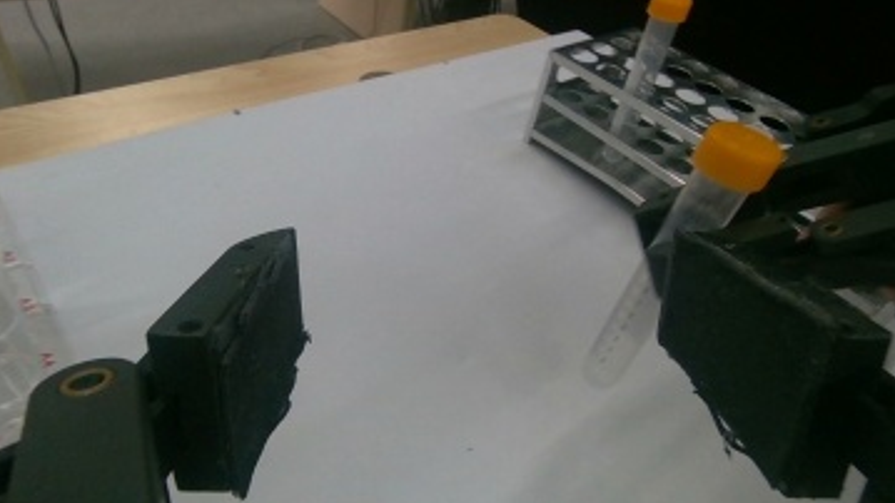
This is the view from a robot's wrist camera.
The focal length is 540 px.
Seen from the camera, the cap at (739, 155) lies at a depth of 5.7 inches.
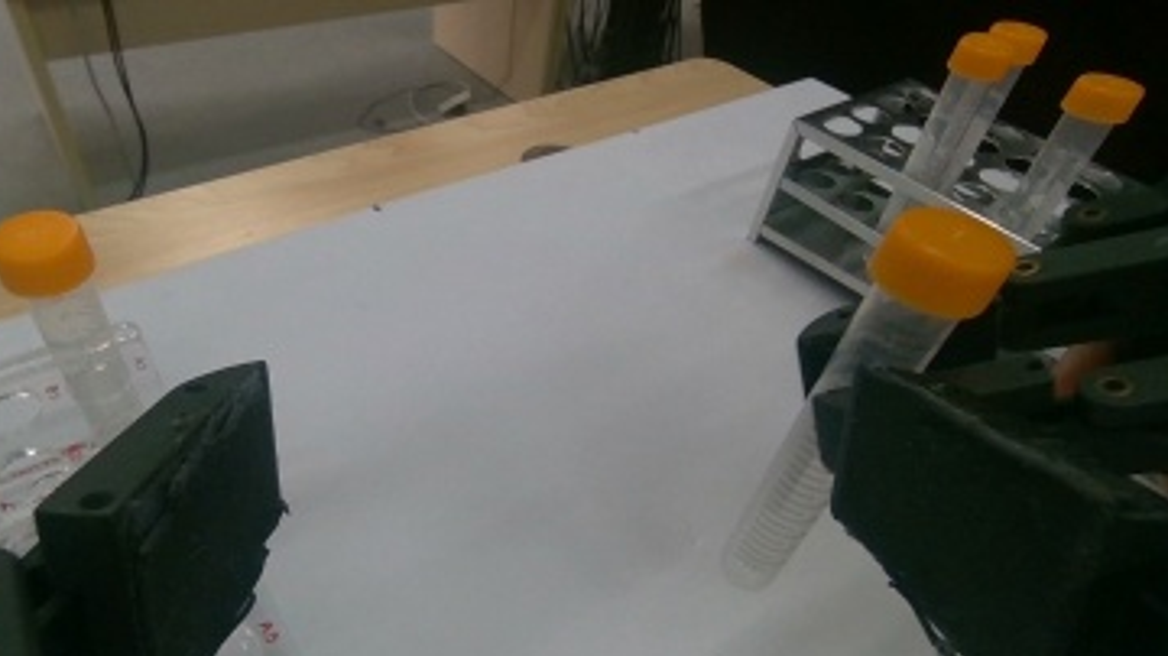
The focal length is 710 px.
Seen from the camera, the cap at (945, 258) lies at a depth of 4.8 inches.
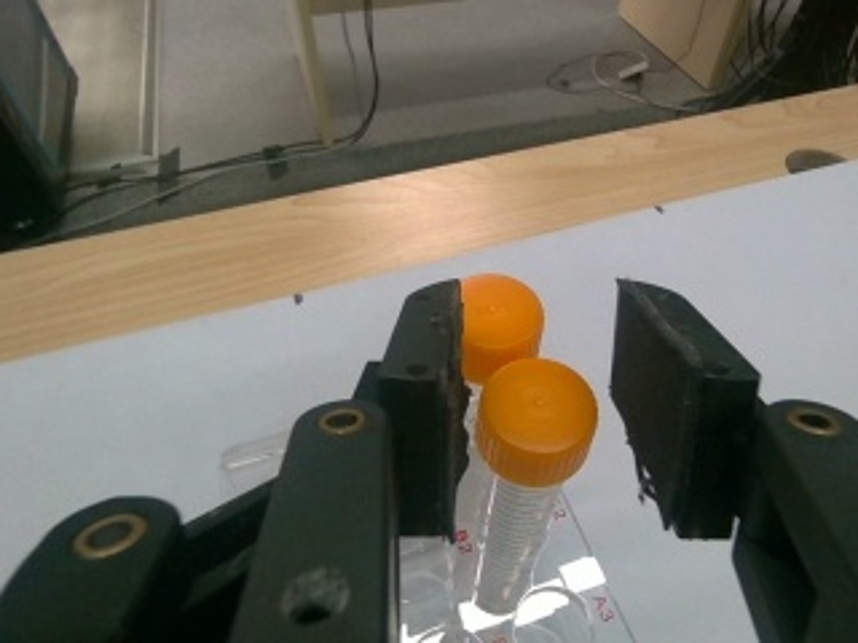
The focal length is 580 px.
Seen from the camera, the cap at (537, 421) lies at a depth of 3.4 inches.
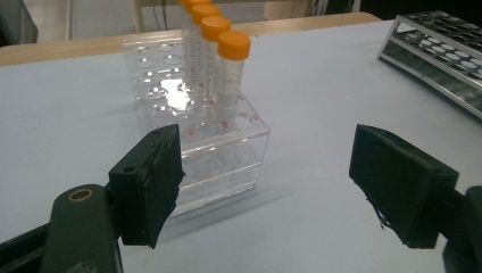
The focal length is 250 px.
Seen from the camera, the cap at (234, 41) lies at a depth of 6.0 inches.
